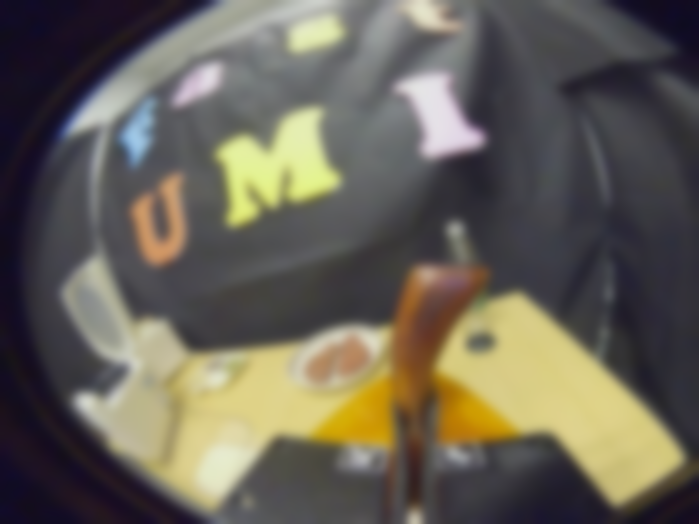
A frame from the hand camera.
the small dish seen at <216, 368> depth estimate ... 57.6 cm
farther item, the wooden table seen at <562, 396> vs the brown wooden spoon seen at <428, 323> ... The wooden table
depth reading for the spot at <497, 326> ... 41.0 cm
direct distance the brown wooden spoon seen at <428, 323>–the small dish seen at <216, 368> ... 69.6 cm
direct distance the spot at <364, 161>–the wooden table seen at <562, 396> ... 67.2 cm
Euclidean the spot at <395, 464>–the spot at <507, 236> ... 64.5 cm
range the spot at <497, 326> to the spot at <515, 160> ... 47.0 cm
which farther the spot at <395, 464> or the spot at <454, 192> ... The spot at <454, 192>
